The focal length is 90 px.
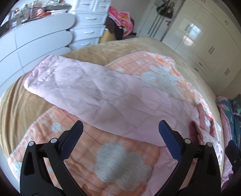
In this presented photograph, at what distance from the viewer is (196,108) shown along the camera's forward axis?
34.8 centimetres

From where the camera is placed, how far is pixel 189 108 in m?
0.312

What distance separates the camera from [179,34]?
1582 mm

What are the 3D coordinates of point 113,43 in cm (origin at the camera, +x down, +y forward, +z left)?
(-30.4, 48.0, 4.1)

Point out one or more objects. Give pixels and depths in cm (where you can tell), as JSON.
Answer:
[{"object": "sleeve cuff", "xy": [39, 69]}, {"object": "orange patterned blanket", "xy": [120, 158], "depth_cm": 15.5}]

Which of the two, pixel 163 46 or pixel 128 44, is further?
pixel 163 46

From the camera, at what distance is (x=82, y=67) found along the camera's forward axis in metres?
0.232

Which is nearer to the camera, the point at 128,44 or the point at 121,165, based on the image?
the point at 121,165

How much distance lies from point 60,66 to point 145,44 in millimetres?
706

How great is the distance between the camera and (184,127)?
0.771 ft

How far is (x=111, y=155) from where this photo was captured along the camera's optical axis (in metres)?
0.155

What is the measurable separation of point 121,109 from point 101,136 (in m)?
0.071

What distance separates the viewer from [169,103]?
0.869ft

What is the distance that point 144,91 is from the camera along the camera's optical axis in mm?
253

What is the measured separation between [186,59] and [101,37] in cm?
210.9

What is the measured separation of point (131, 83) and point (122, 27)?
158.1 centimetres

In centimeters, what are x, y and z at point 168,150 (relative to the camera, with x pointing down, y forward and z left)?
(13.9, 18.4, -12.1)
